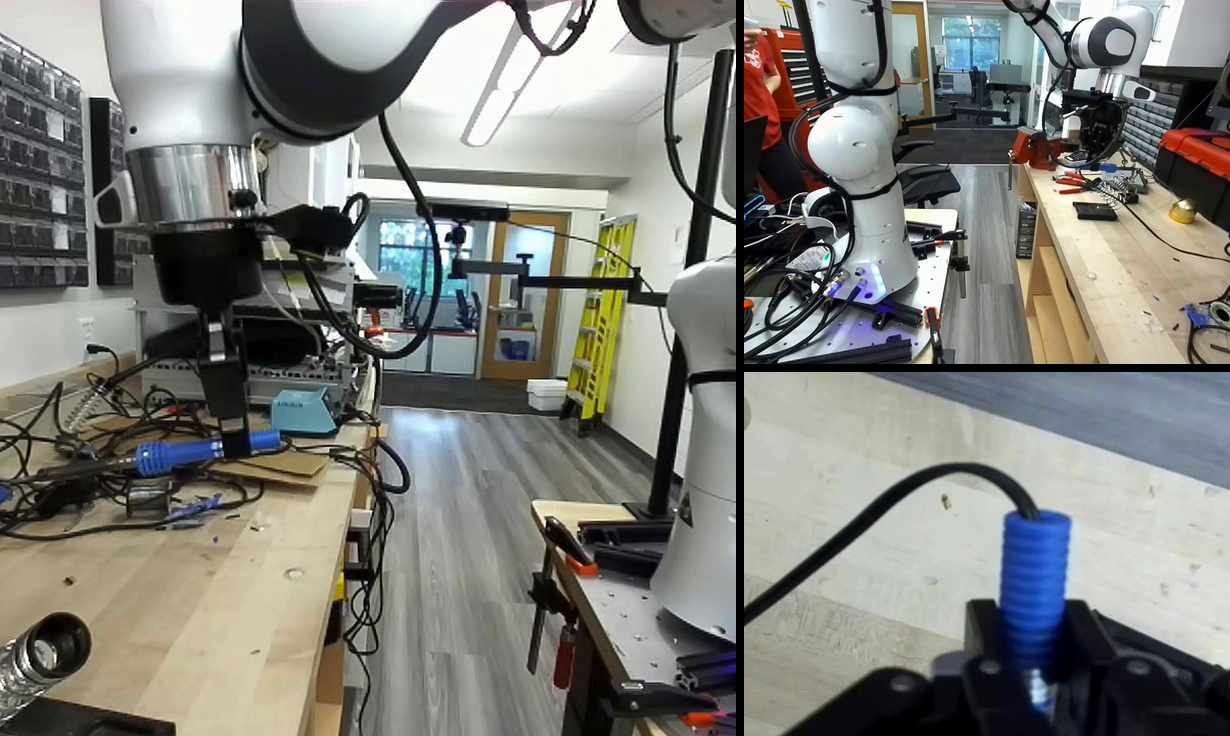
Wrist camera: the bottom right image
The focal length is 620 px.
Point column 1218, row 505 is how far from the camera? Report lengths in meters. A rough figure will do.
The camera sees point column 1218, row 505 at a depth of 0.39 m.
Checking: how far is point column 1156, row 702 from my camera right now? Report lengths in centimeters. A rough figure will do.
The camera is separated from point column 1156, row 702 by 12 cm.
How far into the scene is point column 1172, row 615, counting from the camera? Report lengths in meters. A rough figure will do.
The distance from the camera to point column 1172, row 615 is 0.39 m.
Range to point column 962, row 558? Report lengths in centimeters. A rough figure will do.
Point column 962, row 558 lies at roughly 38 cm from the camera.
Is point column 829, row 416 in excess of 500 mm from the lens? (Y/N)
N
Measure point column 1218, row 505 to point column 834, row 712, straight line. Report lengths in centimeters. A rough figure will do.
A straight line from point column 1218, row 505 to point column 834, row 712 would be 33 cm long.
